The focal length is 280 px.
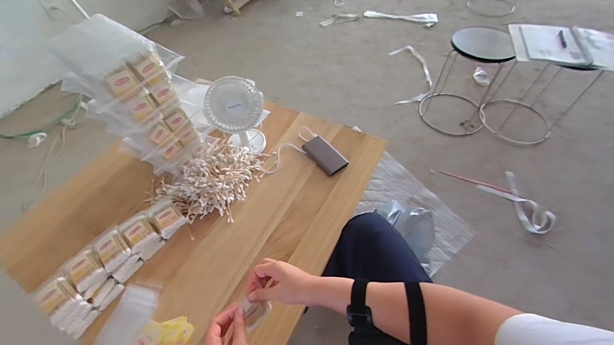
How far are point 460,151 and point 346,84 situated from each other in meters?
0.886

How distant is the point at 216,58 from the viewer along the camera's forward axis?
2060 mm

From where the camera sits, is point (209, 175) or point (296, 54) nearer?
point (209, 175)

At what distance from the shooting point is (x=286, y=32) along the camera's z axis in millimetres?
2210

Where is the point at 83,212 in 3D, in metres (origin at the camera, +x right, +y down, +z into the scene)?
(-0.590, 0.105, 0.734)

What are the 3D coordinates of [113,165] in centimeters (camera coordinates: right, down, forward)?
(-57.2, -2.2, 82.3)

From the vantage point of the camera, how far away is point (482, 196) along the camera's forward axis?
1238 mm

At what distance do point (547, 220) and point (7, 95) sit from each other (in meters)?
2.929

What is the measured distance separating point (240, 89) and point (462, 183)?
3.590 feet

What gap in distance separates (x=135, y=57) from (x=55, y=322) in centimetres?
51.5

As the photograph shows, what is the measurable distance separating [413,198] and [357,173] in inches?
24.84

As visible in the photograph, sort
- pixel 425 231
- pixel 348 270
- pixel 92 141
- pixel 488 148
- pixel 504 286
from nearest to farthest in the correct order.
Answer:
pixel 348 270 → pixel 425 231 → pixel 504 286 → pixel 488 148 → pixel 92 141

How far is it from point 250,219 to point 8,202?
1576 millimetres

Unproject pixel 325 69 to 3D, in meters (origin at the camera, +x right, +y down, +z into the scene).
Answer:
(0.127, -0.687, 1.863)

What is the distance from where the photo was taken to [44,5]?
1.670 metres

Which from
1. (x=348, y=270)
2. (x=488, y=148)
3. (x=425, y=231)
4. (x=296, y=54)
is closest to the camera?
(x=348, y=270)

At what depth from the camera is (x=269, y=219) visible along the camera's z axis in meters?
0.688

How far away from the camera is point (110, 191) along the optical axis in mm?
774

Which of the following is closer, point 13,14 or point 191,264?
point 191,264

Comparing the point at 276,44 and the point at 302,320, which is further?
the point at 276,44

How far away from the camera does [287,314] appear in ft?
1.840

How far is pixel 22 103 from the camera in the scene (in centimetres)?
177.0

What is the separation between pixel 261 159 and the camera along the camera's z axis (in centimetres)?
79.4
